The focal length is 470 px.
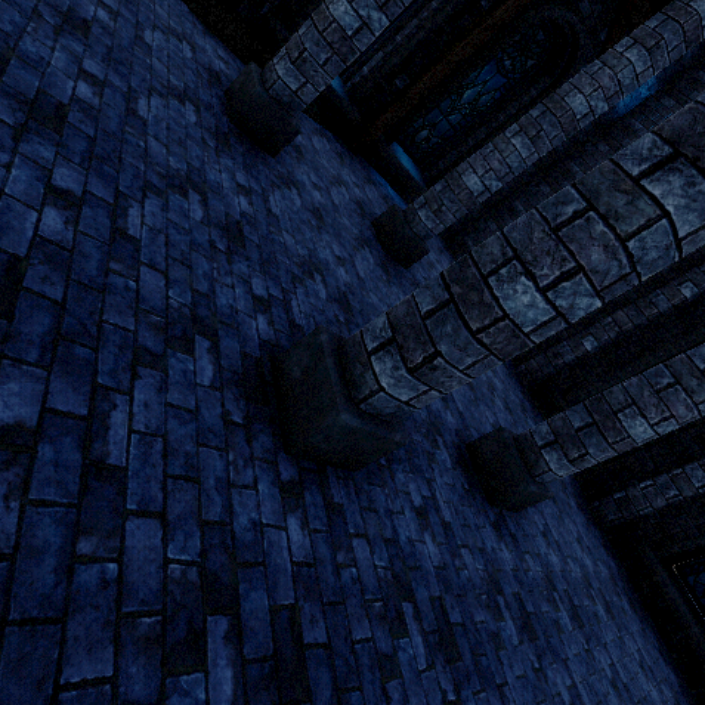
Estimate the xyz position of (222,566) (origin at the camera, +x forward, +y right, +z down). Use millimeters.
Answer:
(2206, -593, 961)

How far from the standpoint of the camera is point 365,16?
463 centimetres

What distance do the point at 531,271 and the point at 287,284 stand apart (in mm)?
2324

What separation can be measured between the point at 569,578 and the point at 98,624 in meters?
5.80

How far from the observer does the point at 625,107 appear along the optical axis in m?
10.8

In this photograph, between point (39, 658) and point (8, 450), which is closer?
point (39, 658)

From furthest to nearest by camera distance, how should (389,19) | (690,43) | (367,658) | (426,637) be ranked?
(690,43), (389,19), (426,637), (367,658)

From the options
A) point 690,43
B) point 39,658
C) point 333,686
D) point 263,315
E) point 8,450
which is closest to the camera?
point 39,658

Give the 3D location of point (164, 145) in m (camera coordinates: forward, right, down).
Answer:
(3.73, -1.54, -1.71)

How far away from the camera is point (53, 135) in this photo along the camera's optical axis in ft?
9.02

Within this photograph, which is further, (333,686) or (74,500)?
(333,686)

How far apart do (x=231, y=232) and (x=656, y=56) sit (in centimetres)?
592

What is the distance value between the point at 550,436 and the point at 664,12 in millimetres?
5510

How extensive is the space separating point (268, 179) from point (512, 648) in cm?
493

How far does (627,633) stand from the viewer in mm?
6644

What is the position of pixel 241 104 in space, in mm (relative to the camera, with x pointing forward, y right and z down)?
(4993, -1226, -2747)

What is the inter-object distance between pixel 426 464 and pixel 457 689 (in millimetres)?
1720

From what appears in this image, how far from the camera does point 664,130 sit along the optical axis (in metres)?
2.21

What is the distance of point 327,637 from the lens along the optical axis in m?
2.49

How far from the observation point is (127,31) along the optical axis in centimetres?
428

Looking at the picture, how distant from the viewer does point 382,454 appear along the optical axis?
3.26m

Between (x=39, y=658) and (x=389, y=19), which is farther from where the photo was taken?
(x=389, y=19)

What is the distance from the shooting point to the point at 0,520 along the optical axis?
1607 millimetres
